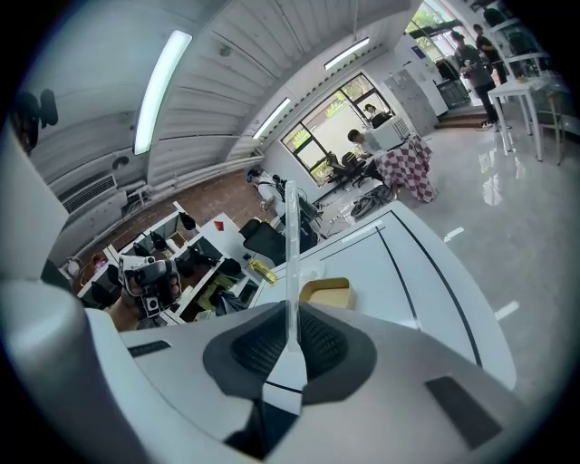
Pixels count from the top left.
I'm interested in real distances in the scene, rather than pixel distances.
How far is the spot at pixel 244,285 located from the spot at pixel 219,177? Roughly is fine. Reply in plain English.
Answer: The spot at pixel 219,177 lies at a distance from the spot at pixel 244,285 of about 293 centimetres.
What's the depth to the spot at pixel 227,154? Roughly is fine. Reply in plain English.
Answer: The spot at pixel 227,154 has a depth from the camera of 300 centimetres.
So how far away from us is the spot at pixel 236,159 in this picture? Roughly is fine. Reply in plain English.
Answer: The spot at pixel 236,159 appears at a camera distance of 380 centimetres.
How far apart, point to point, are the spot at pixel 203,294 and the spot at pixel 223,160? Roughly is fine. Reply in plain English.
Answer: The segment joining the spot at pixel 203,294 and the spot at pixel 223,160 has a length of 321 centimetres.
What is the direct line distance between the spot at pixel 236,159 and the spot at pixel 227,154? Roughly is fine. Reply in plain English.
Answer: The Euclidean distance from the spot at pixel 236,159 to the spot at pixel 227,154 measures 89 centimetres.
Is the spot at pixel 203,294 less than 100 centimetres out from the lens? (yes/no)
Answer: no
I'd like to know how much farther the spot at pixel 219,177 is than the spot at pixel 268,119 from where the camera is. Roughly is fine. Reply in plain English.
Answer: Depth-wise, the spot at pixel 219,177 exceeds the spot at pixel 268,119 by 73 centimetres.
